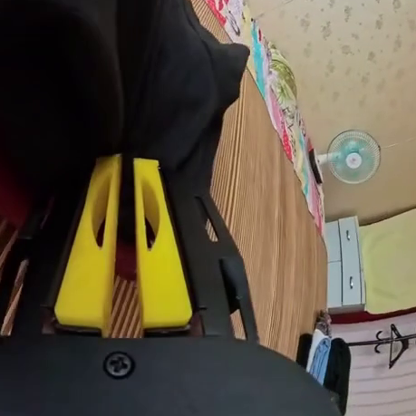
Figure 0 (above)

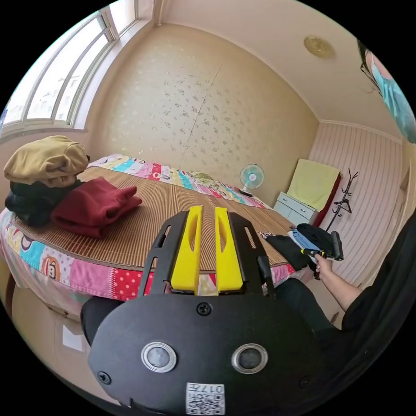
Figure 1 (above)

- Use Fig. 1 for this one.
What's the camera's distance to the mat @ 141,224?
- 1.7ft or so.
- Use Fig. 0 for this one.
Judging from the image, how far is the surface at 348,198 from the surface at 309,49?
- approx 6.0ft
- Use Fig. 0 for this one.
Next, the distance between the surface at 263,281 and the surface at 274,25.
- Roughly 5.5ft in a straight line.
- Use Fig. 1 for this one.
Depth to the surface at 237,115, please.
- Estimated at 6.4ft.
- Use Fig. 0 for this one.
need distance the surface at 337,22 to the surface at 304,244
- About 4.8ft, straight-line.
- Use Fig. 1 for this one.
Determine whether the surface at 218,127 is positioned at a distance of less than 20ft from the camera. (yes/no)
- Yes.
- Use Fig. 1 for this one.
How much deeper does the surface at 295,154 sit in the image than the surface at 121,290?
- 7.9ft farther.
